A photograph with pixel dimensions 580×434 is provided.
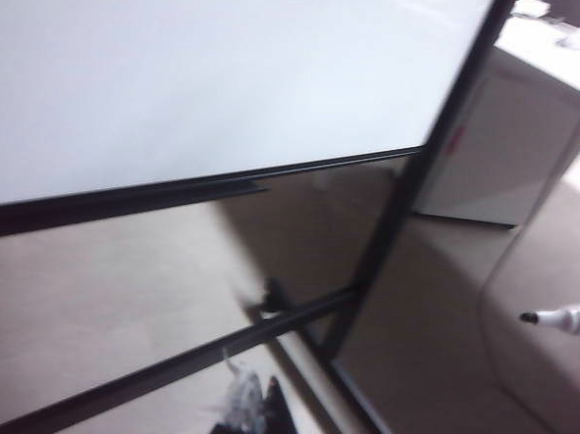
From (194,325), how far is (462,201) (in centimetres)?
114.3

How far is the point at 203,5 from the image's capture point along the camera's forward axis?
36.8 centimetres

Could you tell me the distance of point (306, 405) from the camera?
1.02 meters

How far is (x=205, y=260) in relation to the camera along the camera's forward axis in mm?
1358

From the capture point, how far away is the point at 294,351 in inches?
44.37

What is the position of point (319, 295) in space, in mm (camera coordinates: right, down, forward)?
(89, 237, 1340)

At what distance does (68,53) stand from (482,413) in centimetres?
118.5

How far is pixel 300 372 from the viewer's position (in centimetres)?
108.1

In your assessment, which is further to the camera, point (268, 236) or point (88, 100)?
point (268, 236)

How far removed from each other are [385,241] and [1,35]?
2.158ft

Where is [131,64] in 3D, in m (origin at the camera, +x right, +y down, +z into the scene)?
(-0.129, -0.124, 0.367)

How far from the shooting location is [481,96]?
1.44 metres

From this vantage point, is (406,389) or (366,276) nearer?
(366,276)

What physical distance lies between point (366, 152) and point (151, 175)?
0.995ft

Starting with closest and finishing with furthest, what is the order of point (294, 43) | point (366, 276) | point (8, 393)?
1. point (294, 43)
2. point (366, 276)
3. point (8, 393)

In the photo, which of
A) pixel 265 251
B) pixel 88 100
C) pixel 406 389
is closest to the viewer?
pixel 88 100

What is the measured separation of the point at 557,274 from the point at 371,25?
5.103ft

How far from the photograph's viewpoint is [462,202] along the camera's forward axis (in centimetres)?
174.3

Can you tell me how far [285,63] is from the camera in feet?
1.47

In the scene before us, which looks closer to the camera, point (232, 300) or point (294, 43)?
point (294, 43)

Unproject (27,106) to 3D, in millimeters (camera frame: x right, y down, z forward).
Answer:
(-197, -84, 344)

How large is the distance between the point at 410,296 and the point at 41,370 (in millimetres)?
1011

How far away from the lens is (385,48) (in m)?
0.51
